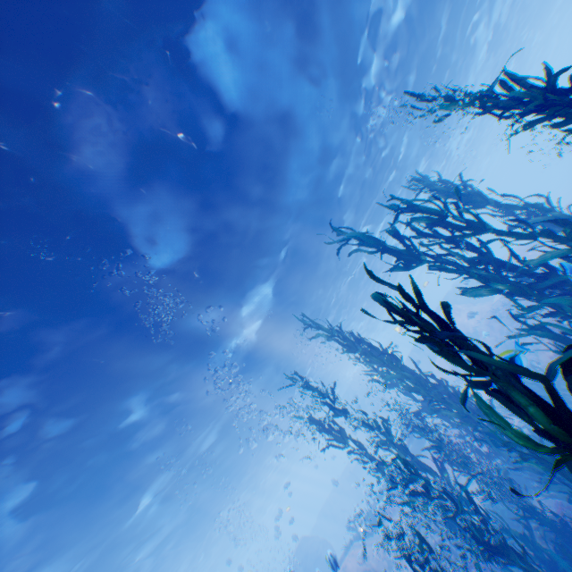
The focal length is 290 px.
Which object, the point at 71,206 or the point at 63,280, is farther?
the point at 63,280

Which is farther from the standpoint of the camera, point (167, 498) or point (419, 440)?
point (419, 440)

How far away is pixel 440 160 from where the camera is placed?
27500 millimetres

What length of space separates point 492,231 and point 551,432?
15.4 ft

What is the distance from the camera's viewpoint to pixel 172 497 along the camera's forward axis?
17.4m

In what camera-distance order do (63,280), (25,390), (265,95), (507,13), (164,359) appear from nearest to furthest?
(63,280)
(25,390)
(265,95)
(164,359)
(507,13)

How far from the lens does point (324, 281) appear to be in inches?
774

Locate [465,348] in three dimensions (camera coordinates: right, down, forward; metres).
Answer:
(1.51, 0.52, 2.41)

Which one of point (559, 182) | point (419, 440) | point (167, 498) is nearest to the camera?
point (167, 498)

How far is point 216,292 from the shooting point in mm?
11391

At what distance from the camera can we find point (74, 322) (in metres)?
7.53

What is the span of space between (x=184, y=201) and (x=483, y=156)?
55860 mm

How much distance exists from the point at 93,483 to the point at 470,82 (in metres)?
35.3

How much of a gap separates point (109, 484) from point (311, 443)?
4650cm

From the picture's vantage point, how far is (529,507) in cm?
619

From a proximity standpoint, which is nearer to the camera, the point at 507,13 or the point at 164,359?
the point at 164,359

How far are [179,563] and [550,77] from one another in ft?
119

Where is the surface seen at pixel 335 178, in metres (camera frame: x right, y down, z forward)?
(2.46, -5.35, 14.21)

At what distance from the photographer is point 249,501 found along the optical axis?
35.0 m

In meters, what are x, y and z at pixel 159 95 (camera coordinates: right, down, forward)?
(-2.89, -4.36, 6.53)

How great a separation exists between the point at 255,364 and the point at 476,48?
27.2m

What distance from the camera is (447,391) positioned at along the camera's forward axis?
307 inches

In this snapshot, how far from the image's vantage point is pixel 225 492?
25.4 metres
